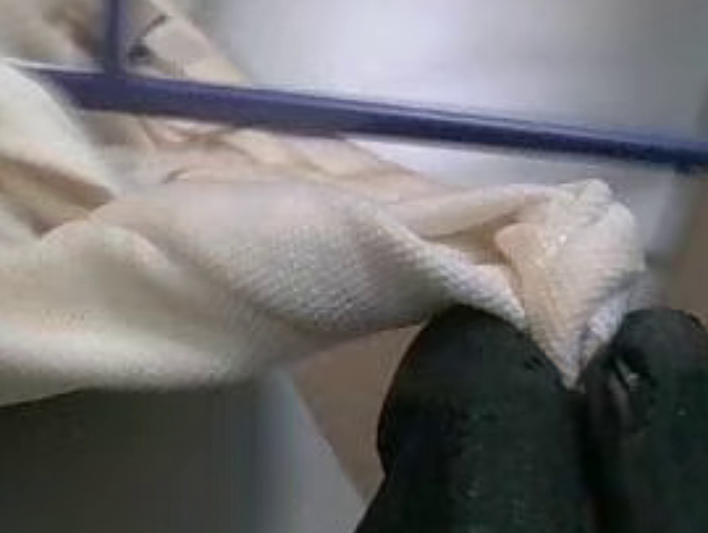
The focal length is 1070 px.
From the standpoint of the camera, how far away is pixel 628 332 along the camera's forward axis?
0.258 ft

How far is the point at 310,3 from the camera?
0.959ft

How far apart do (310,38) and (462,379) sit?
8.64 inches

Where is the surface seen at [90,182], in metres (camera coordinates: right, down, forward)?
(-0.038, -0.012, 0.161)

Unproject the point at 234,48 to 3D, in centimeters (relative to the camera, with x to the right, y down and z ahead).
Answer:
(-3.0, -5.6, 28.3)

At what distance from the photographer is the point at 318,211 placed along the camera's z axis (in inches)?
3.57

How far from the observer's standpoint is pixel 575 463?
70mm

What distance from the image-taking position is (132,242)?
0.336 ft

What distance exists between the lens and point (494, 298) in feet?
0.277

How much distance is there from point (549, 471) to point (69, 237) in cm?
6.5

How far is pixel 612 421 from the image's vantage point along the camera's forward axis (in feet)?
0.236

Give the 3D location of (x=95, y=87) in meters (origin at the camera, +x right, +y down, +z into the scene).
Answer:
(-0.045, -0.031, 0.193)

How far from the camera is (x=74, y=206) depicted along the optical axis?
16.6 cm

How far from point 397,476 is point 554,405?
1.2 cm

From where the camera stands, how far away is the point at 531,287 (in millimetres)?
85
